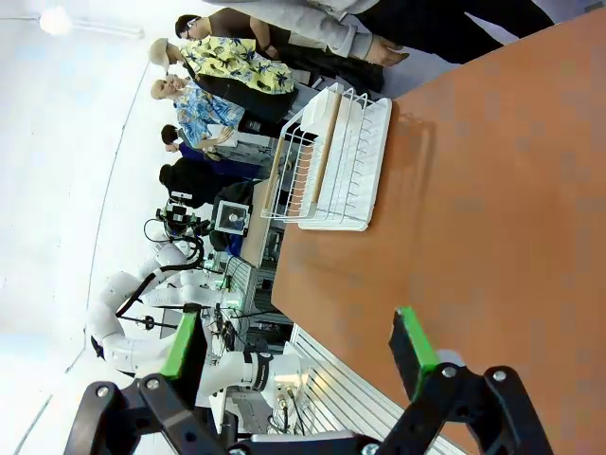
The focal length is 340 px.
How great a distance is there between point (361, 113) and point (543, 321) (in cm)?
70.2

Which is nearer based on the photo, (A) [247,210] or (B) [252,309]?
(B) [252,309]

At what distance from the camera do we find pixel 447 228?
0.512 meters

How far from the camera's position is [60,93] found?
4.174 m

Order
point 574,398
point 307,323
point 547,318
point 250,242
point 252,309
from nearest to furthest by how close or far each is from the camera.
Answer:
point 574,398 → point 547,318 → point 307,323 → point 252,309 → point 250,242

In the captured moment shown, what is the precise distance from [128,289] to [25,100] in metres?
5.124

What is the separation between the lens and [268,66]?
185.3 cm

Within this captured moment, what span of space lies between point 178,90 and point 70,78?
3.727 m

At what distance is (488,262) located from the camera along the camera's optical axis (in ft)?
1.387

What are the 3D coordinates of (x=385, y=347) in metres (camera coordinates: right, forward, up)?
(0.149, 0.587, -0.206)

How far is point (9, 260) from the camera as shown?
3.919 meters

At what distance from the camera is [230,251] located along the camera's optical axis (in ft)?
9.267

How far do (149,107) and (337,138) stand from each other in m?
5.222

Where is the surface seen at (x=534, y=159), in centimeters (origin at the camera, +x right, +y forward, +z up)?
(30.4, 37.2, 9.7)

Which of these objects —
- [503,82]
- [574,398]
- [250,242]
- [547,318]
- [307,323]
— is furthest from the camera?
[250,242]

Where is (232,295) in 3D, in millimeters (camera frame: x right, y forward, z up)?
(-470, 2202, -406)

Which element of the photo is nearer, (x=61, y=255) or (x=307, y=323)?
(x=307, y=323)

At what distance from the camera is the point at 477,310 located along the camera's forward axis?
0.420m

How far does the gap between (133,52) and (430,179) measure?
5.962 meters

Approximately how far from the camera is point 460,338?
1.426 feet

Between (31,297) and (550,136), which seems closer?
(550,136)

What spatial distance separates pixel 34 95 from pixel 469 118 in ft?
19.502

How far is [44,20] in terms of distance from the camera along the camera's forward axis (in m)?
3.432
